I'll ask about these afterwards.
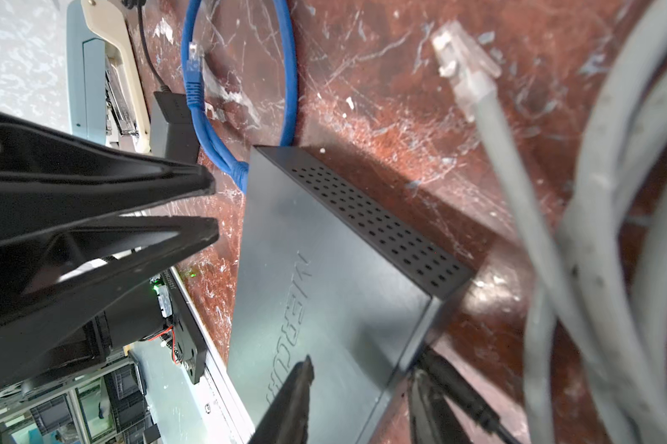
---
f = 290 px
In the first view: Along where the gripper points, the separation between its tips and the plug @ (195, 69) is 14.7 centimeters.
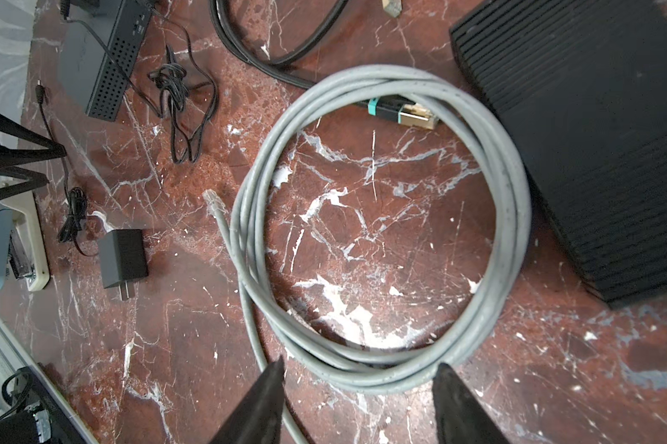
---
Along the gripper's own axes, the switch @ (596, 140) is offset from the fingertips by 10.2 centimeters to the right, 5.9 centimeters up and 5.5 centimeters forward.
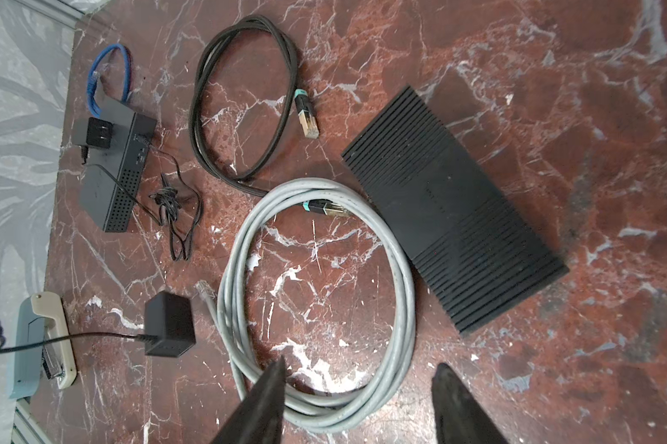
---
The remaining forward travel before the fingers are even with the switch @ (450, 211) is 9.3 centimeters.
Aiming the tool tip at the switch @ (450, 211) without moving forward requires 6.0 centimeters to the right and 1.0 centimeters up.
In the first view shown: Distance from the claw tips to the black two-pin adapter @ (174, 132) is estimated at 20.5 centimeters.
